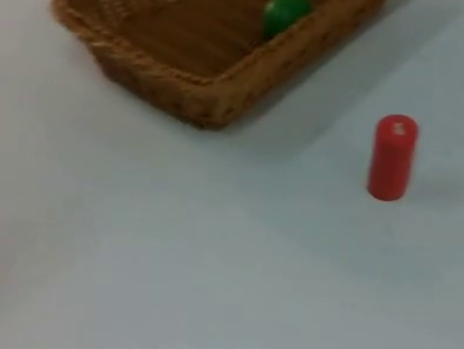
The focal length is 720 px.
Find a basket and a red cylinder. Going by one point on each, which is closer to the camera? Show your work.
Basket: pixel (168, 18), depth ≈ 64.5 cm
Red cylinder: pixel (396, 135), depth ≈ 47.9 cm
Comparison: 47.9 < 64.5
Answer: red cylinder
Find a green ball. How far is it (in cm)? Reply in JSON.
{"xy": [286, 8], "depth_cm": 58.9}
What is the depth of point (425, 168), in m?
0.543
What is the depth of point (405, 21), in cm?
66.7
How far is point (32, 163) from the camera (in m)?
0.542
